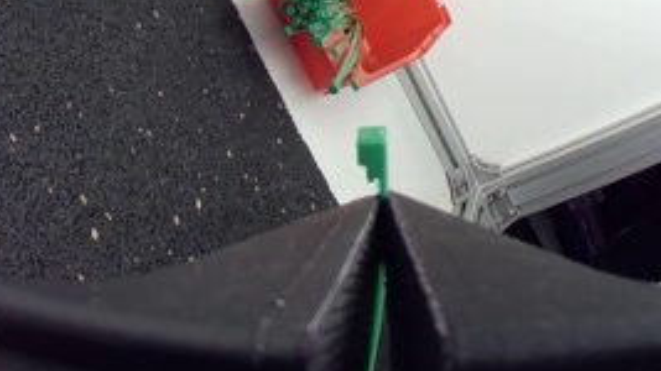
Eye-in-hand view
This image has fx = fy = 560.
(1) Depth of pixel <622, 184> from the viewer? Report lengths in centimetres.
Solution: 187.7 centimetres.
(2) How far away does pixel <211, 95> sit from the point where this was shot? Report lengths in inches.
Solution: Estimated at 16.5 inches.
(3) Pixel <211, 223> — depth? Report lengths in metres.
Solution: Close to 0.376 metres.
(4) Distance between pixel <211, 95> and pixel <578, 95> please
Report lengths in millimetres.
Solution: Close to 594 millimetres.
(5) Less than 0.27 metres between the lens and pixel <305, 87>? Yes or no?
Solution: no
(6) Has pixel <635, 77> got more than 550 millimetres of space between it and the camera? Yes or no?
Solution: yes
